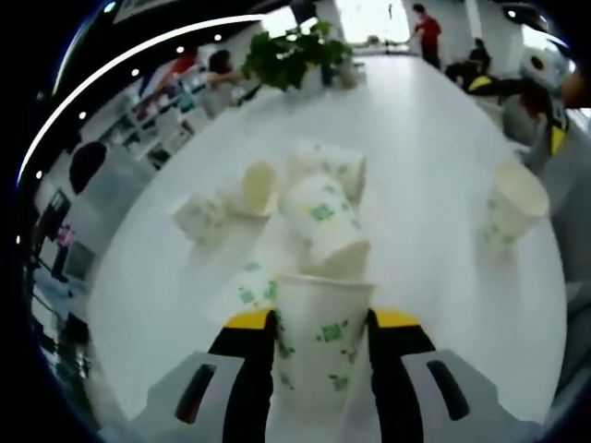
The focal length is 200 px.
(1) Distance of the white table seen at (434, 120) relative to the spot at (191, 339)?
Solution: 583 mm
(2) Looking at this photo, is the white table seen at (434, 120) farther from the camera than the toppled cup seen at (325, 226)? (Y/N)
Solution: Y
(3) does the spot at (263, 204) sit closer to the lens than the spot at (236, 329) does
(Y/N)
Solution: N
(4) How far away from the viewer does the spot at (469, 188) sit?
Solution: 209 mm
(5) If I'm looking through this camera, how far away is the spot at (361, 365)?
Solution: 136 mm
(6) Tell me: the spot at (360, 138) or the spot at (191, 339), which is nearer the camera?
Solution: the spot at (191, 339)
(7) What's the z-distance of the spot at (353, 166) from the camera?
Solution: 212 mm
